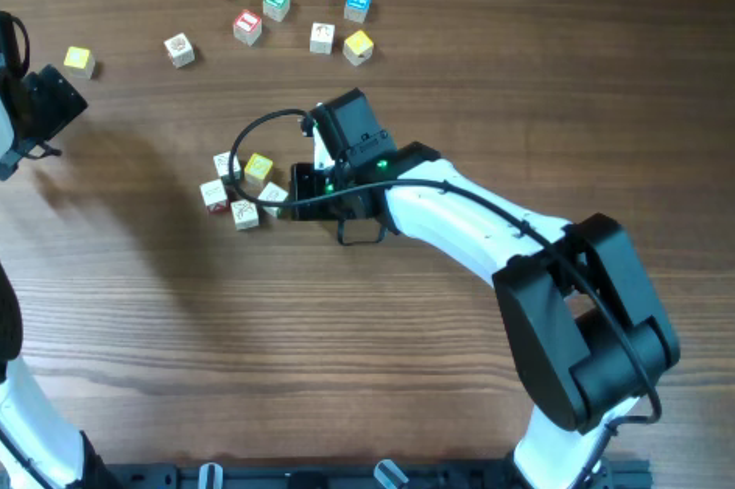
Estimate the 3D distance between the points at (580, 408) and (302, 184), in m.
0.42
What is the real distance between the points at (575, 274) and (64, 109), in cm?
59.6
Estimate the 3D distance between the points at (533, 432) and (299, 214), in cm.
33.6
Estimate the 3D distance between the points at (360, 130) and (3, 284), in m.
0.36
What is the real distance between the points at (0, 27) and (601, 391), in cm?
64.5
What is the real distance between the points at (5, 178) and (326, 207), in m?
0.39
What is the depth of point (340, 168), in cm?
77.9
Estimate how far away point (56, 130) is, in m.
0.85
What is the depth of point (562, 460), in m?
0.59
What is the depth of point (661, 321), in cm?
47.6
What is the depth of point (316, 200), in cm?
81.7
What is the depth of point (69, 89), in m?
0.86
